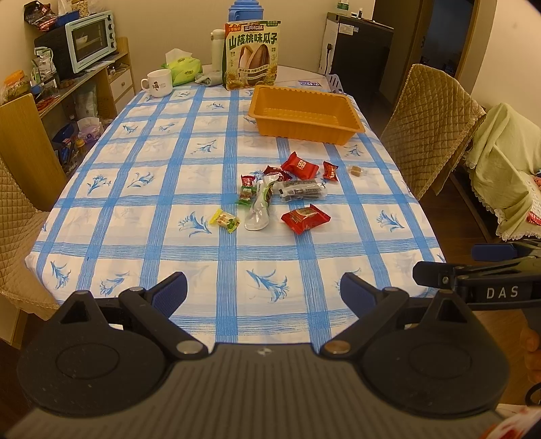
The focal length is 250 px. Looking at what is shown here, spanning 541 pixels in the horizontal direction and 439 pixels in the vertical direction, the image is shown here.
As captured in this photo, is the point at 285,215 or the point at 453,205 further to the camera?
the point at 453,205

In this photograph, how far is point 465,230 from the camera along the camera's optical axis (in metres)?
1.423

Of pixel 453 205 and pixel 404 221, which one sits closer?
pixel 404 221

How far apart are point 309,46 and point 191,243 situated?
1418mm

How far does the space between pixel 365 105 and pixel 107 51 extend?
1.551 m

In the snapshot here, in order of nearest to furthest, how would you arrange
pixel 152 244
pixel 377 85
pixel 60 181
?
pixel 152 244 < pixel 60 181 < pixel 377 85

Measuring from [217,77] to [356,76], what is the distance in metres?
0.744

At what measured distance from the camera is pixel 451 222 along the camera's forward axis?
4.814 ft

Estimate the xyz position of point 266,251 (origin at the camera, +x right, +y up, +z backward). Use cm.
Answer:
(0.3, -5.8, -38.3)

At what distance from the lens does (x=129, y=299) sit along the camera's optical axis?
0.264 feet

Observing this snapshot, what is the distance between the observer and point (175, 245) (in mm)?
377

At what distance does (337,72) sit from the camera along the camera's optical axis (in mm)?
1095

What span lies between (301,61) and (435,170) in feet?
3.356

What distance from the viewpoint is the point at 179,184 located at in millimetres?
467

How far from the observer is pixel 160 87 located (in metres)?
0.713

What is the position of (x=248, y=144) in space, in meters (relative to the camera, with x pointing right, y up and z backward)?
(-0.036, 0.161, -0.568)

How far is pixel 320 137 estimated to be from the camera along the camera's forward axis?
0.579m

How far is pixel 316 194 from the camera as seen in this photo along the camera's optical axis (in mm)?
454

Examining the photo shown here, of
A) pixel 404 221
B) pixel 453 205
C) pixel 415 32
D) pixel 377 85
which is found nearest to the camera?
pixel 404 221

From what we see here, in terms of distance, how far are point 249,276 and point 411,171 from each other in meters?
0.946

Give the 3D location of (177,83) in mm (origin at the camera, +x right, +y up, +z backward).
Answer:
(-322, 480, -806)

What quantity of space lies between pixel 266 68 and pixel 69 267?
817mm

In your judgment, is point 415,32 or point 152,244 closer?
point 152,244
